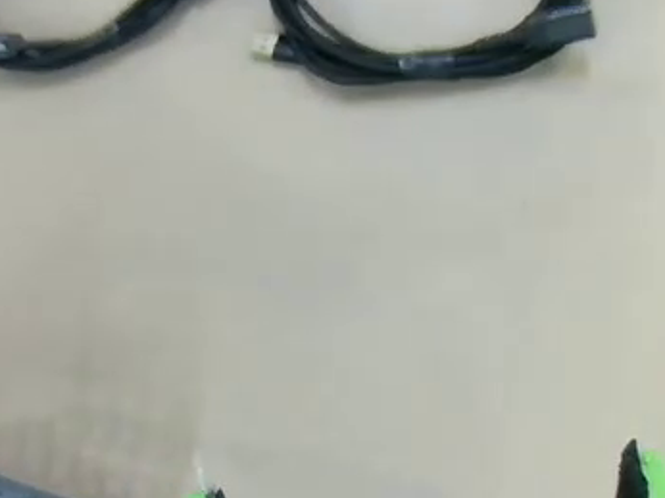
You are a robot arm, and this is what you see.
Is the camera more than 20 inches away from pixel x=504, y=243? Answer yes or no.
no
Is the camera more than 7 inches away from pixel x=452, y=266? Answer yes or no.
yes
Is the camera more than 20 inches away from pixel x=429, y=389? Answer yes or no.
no
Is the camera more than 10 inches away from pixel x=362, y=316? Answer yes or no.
yes
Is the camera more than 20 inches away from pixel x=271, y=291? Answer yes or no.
no
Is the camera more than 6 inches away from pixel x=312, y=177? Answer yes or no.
yes
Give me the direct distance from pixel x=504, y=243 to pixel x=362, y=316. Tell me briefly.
2.9 inches or so.
